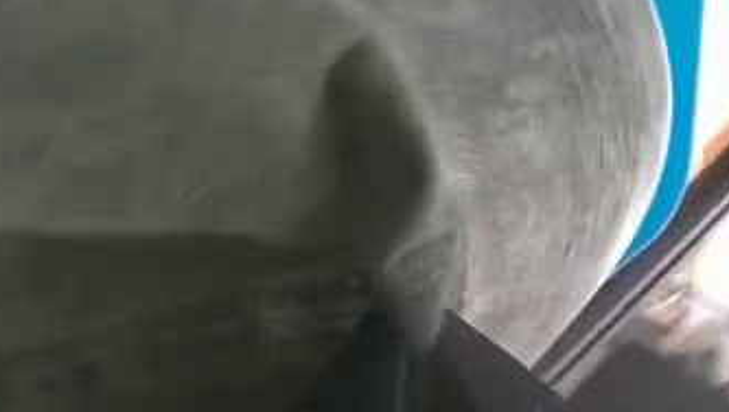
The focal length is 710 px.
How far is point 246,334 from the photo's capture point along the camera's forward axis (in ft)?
0.357

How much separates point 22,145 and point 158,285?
0.095ft

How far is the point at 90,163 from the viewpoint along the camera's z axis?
0.348 feet

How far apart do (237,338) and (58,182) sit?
36mm

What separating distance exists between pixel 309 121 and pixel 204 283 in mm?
30

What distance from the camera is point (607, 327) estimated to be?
34.4 cm

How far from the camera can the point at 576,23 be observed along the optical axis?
0.136 m

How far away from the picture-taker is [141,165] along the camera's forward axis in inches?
4.21

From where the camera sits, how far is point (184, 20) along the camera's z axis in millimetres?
106

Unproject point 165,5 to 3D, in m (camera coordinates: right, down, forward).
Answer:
(-0.030, -0.030, 0.105)

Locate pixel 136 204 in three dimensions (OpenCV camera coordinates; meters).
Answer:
(-0.035, 0.000, 0.108)

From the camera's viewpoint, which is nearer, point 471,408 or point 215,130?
point 471,408

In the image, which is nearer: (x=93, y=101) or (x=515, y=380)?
(x=515, y=380)

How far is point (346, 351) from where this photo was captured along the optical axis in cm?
8.6

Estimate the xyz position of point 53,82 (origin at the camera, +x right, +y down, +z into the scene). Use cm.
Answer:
(-4.6, -1.8, 10.4)

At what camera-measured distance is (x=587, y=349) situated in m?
0.340

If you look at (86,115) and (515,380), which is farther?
(86,115)

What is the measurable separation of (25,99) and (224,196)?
0.106ft

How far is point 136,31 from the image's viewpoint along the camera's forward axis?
0.344ft
